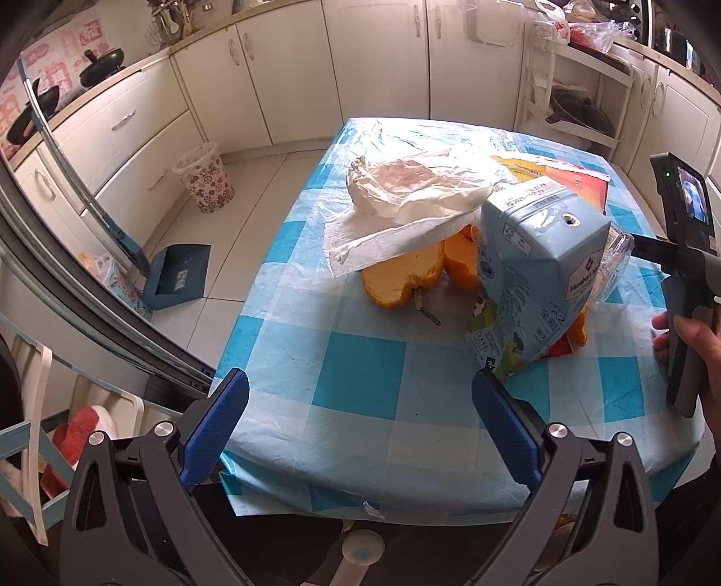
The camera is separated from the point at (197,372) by 52 centimeters.
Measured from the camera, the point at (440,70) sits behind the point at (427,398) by 59 centimeters.
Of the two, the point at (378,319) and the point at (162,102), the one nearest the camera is the point at (378,319).
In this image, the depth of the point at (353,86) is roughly 89 centimeters.
